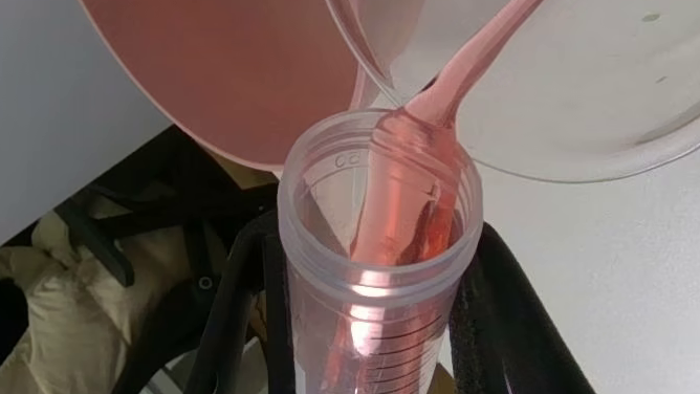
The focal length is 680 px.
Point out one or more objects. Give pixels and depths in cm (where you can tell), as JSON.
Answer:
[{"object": "beaker", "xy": [620, 31]}, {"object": "pink bowl", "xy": [191, 20], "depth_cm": 27.9}]

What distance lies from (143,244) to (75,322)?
0.157m

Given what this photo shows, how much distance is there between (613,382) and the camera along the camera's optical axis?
12.39 inches

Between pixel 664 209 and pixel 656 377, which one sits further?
pixel 656 377

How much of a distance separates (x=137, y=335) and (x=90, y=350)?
74 mm

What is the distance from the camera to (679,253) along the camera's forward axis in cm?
25.0

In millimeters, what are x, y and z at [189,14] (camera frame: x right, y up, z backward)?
(-66, 74, -279)

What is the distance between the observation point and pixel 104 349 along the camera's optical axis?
1.023m

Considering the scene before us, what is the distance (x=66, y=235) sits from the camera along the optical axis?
1041 millimetres

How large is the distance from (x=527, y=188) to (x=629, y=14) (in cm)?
8.6

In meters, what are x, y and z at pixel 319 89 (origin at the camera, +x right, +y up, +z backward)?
(-0.012, 0.040, -0.261)

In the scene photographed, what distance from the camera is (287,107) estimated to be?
261 mm

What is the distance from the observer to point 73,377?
100.3cm

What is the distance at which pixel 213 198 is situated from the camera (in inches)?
44.29

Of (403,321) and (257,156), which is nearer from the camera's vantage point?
(403,321)

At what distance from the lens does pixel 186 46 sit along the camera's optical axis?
277 millimetres

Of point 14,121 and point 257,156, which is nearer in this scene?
point 257,156

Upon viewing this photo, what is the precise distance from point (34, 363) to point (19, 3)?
0.748m
